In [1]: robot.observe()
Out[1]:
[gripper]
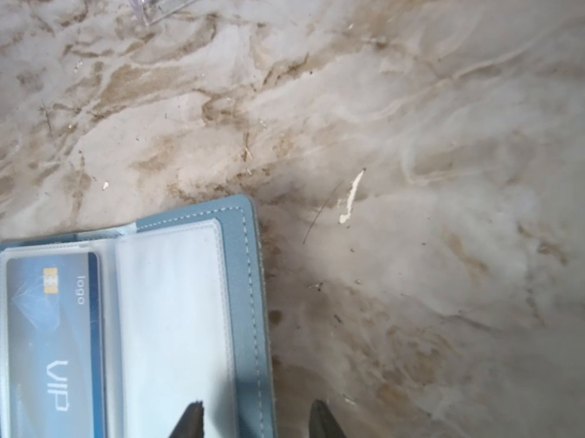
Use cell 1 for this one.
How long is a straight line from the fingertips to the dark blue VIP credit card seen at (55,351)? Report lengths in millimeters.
98 millimeters
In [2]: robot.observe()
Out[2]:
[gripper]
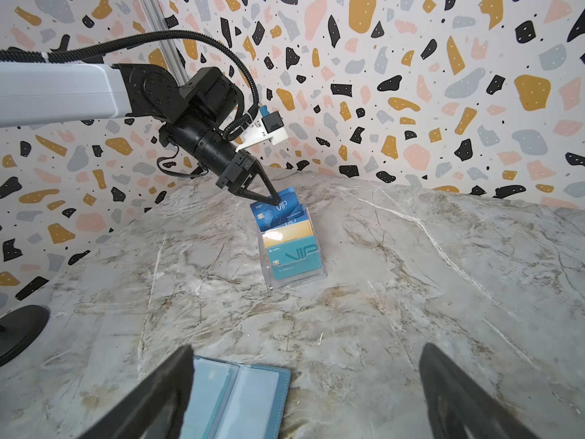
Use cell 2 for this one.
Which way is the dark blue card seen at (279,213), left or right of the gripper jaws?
Left
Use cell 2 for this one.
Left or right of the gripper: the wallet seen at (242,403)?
Left
